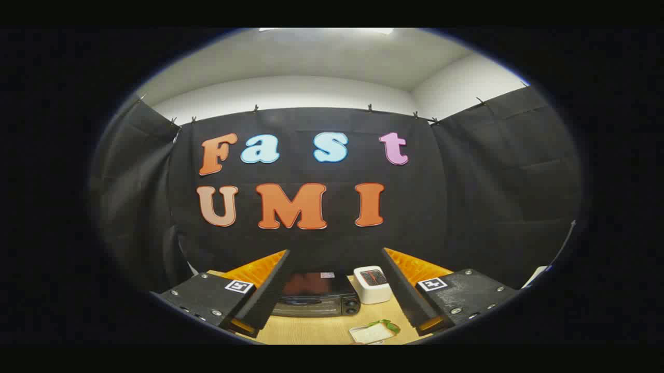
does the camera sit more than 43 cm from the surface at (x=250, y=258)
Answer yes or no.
Yes

